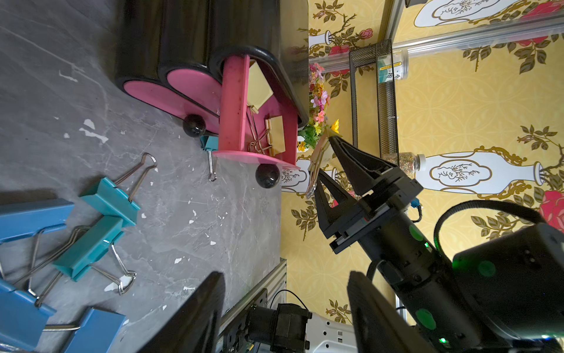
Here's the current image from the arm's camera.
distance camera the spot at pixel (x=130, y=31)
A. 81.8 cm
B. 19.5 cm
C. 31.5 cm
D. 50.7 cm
B.
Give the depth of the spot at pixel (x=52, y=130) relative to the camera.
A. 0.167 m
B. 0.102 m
A.
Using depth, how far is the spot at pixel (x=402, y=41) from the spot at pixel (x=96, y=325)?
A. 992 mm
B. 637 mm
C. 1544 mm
A.
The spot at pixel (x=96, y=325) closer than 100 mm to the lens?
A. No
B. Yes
A.
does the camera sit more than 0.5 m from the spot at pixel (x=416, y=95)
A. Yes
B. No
A.
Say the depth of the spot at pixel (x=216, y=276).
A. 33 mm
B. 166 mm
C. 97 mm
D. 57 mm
C.
